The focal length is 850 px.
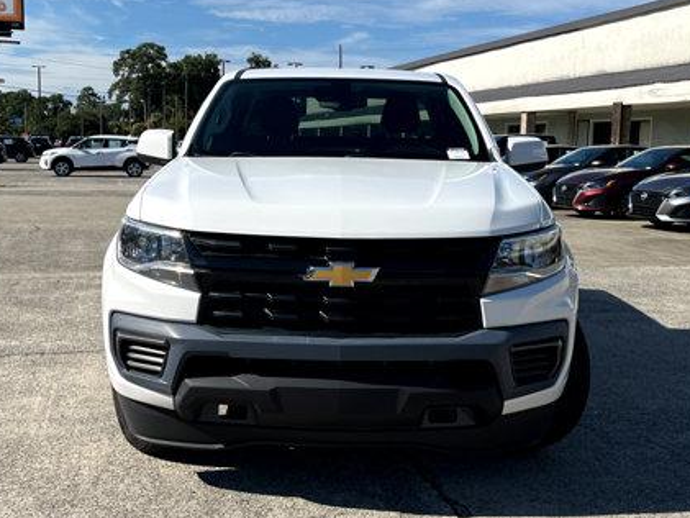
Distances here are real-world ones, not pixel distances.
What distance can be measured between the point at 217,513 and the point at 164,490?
0.32 metres

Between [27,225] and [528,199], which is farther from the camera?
[27,225]

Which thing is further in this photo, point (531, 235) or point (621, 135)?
point (621, 135)

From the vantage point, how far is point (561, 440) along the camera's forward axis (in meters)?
3.79

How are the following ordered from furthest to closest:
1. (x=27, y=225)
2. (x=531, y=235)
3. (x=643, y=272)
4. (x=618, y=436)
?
1. (x=27, y=225)
2. (x=643, y=272)
3. (x=618, y=436)
4. (x=531, y=235)

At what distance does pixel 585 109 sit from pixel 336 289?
104ft

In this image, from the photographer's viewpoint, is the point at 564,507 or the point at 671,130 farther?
the point at 671,130

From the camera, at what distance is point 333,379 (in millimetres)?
3008

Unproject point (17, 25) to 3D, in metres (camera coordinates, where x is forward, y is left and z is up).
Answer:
(52.63, 20.18, 14.38)

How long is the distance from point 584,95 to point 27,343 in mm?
28138

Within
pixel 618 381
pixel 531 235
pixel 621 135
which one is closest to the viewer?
pixel 531 235

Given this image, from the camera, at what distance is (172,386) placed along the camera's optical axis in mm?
3118

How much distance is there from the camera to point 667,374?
5.33m

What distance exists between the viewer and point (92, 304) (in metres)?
7.39

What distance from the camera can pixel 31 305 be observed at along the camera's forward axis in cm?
730

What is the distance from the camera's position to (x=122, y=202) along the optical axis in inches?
770

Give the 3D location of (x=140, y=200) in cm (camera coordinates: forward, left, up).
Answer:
(352, 85, 24)

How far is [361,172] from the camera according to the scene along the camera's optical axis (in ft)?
12.6

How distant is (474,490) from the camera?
3.53 m

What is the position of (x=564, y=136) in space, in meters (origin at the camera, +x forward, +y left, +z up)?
(37.67, -9.67, 5.38)

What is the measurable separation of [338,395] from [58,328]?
4.06 meters

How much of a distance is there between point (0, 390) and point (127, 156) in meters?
31.2

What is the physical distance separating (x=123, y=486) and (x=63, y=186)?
24048mm
